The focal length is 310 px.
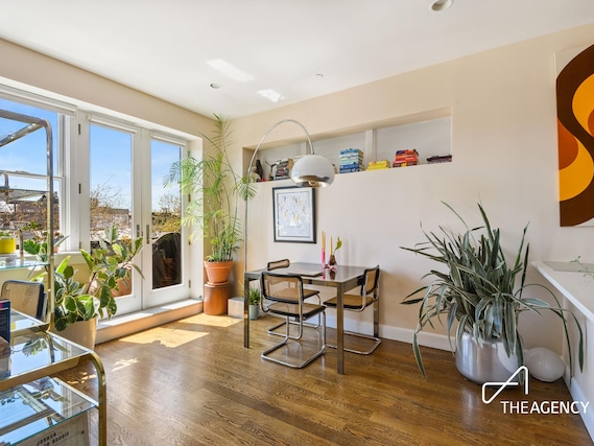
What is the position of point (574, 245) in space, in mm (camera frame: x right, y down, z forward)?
(2263, 188, 2606)

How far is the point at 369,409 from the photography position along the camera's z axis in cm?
212

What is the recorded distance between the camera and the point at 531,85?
275 centimetres

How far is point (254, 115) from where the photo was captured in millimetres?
4386

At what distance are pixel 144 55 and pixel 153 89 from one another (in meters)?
0.77

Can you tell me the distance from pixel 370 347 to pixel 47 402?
2670mm

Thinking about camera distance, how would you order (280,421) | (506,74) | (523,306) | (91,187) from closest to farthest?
(280,421)
(523,306)
(506,74)
(91,187)

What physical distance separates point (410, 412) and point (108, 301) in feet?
9.10

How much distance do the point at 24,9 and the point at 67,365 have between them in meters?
2.64

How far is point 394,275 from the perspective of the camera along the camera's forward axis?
337 centimetres

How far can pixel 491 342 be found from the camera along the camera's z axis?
238cm

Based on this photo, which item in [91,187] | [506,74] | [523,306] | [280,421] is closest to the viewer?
[280,421]

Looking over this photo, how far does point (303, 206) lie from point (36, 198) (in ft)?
9.02

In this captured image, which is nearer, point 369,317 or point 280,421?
point 280,421

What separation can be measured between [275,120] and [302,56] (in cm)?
129

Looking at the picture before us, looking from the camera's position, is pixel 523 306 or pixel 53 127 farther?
pixel 53 127

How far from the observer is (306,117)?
3.93m

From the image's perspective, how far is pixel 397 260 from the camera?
11.0ft

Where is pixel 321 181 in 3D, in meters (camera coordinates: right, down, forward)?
(0.21, -0.38, 2.82)

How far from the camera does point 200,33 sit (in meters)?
2.58

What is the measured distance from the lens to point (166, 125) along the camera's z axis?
3974 millimetres

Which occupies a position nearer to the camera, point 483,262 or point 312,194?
point 483,262

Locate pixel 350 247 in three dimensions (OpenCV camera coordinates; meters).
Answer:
(0.62, 0.28, 3.66)
